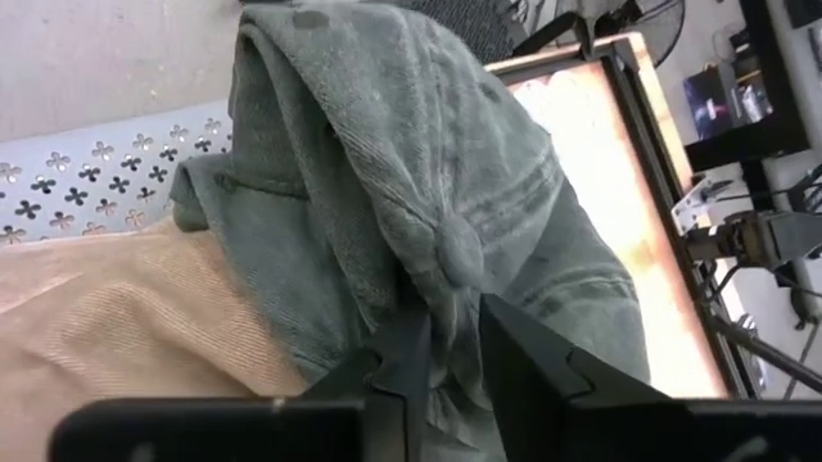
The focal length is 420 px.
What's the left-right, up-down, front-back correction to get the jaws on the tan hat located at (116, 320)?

Left by 10.2 cm / down by 1.3 cm / forward by 1.4 cm

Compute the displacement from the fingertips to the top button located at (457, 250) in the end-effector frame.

Right by 0.1 cm / up by 1.6 cm / forward by 0.0 cm

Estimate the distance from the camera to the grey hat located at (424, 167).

10.6 cm

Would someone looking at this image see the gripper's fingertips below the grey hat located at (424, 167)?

Yes

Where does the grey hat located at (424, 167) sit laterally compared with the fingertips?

Left by 0.8 cm

